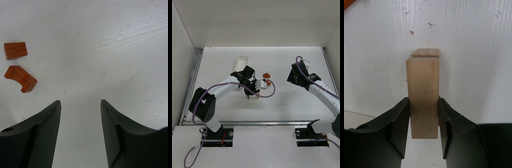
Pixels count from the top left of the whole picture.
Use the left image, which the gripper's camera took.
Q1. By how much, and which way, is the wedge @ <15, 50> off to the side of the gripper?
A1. 0.144 m to the left

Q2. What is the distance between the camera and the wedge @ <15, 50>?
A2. About 0.297 m

